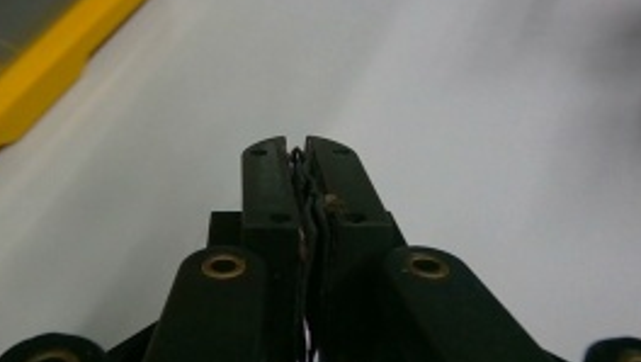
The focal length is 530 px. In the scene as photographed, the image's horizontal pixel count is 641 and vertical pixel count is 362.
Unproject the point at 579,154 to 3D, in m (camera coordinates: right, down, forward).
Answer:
(0.127, -0.014, 0.282)

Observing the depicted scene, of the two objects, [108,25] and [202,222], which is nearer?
[202,222]

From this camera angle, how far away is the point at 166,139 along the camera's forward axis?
0.799 feet

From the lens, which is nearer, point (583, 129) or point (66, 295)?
point (66, 295)

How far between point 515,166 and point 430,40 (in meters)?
0.086

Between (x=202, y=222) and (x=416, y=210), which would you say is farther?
(x=416, y=210)

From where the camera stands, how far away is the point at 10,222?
0.688 ft

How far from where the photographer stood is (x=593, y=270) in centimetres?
25.1

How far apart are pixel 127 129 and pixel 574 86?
0.781 feet

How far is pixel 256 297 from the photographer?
68mm

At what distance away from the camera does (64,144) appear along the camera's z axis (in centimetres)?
23.2

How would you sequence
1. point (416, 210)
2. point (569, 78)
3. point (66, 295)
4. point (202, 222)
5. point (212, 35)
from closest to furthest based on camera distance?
1. point (66, 295)
2. point (202, 222)
3. point (416, 210)
4. point (212, 35)
5. point (569, 78)

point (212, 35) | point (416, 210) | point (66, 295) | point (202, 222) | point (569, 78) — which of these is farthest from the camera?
point (569, 78)

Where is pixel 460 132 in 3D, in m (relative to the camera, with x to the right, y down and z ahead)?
(0.069, -0.025, 0.276)

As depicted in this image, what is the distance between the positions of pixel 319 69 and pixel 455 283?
0.219 metres

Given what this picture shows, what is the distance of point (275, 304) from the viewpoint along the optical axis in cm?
8.2

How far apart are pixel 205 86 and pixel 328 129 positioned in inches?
2.61

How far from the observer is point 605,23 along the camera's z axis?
1.098ft

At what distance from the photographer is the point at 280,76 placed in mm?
274

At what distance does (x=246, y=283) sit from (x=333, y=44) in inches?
9.35

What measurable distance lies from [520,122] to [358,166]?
20.5cm

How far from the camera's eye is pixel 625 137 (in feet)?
0.962

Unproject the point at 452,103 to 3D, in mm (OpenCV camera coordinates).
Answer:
(67, -41, 284)
